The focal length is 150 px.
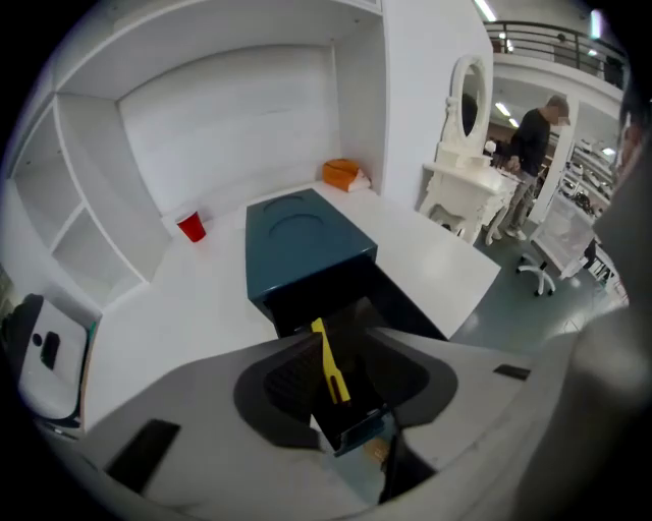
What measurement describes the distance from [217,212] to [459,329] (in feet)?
2.111

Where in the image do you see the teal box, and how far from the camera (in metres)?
(302,240), 0.193 metres

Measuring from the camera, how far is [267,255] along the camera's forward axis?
179 mm

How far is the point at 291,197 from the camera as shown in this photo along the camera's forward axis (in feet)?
0.924

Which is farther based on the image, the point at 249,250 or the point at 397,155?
the point at 397,155

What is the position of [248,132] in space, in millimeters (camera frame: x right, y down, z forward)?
(-225, -361, 330)

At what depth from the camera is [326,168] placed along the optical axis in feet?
1.434

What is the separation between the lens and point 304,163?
0.456 metres

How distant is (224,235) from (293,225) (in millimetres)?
250

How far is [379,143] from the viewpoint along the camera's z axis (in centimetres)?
33.2

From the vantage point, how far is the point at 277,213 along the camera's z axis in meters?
0.246

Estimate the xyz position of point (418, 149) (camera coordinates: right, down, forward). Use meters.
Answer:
(0.402, -0.499, 0.540)

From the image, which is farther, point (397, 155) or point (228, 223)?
point (397, 155)

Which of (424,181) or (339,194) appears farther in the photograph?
(424,181)

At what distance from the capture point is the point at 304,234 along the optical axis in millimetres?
201

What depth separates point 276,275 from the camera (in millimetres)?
158

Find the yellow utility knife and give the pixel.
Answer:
(329, 363)

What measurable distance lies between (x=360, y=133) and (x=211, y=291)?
53.7 centimetres

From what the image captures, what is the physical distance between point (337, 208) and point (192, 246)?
39.6 centimetres
